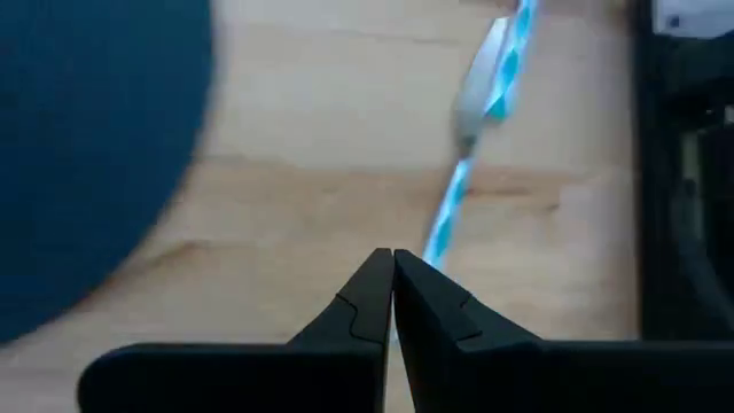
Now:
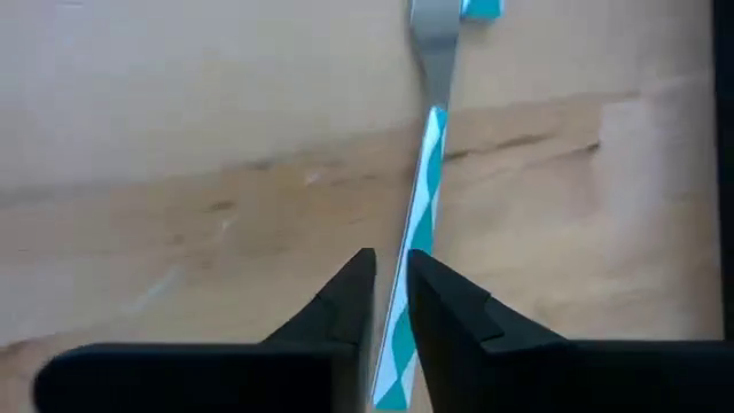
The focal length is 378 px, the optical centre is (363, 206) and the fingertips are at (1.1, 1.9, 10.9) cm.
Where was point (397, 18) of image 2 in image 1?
[447, 107]
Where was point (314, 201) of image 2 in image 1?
[382, 200]
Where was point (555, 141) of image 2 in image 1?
[532, 197]
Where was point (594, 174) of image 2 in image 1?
[554, 223]
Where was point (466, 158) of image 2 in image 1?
[478, 195]
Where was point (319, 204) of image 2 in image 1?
[384, 203]
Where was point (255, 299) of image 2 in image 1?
[333, 252]
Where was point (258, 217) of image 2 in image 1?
[348, 202]
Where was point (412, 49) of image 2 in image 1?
[453, 127]
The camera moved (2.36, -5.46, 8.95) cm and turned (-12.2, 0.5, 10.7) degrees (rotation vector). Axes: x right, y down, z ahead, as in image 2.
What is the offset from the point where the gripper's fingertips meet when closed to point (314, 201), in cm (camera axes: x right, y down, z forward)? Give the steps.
Same point in image 1: (382, 200)
Lens distortion: small
Corrected for the turn = (382, 200) rotated by (12.2, -0.5, -10.7) degrees = (370, 115)
Disparity in y = 115 - 201 = -86 px
Pixels from centre = 115 - 206 = -91 px
Depth = (focal length · move down - pixels from centre · move ahead) / disparity = (378 · (-5.46) - (-91) · 8.95) / (-86) = (-2063.88 - (-814.45)) / (-86) = -1249.43 / (-86) = 14.5 cm
Right of the camera = (x - centre x) · depth / focal length = (314 - 363) · 14.5 / 378 = -1.9 cm
Down from the camera = (y - centre y) · depth / focal length = (201 - 206) · 14.5 / 378 = -0.2 cm
Offset = (right, down, depth) - fingertips = (-1.9, -0.2, 14.5) - (1.1, 1.9, 10.9) = (-3.0, -2.1, 3.6) cm
Would closing now pinch that exact spot? no
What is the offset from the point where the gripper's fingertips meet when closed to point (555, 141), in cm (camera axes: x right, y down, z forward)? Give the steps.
Same point in image 1: (532, 197)
Lens distortion: small
Corrected for the turn = (532, 197) rotated by (12.2, -0.5, -10.7) degrees = (522, 83)
Disparity in y = 83 - 141 = -58 px
Pixels from centre = 83 - 206 = -123 px
Depth = (focal length · move down - pixels from centre · move ahead) / disparity = (378 · (-5.46) - (-123) · 8.95) / (-58) = (-2063.88 - (-1100.85)) / (-58) = -963.03 / (-58) = 16.6 cm
Right of the camera = (x - centre x) · depth / focal length = (555 - 363) · 16.6 / 378 = 8.4 cm
Down from the camera = (y - centre y) · depth / focal length = (141 - 206) · 16.6 / 378 = -2.9 cm
Offset = (right, down, depth) - fingertips = (8.4, -2.9, 16.6) - (1.1, 1.9, 10.9) = (7.3, -4.8, 5.7) cm
Would closing now pinch that exact spot? no
